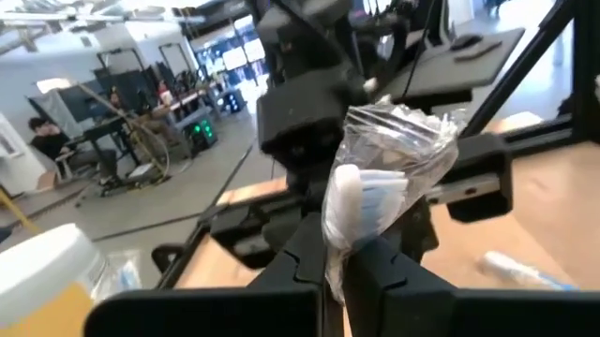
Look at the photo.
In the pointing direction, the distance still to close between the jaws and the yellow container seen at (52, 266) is 10.4 cm.
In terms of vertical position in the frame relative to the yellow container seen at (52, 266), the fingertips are further up.
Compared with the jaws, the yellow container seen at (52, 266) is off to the left.
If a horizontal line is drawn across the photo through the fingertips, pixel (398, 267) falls below it.
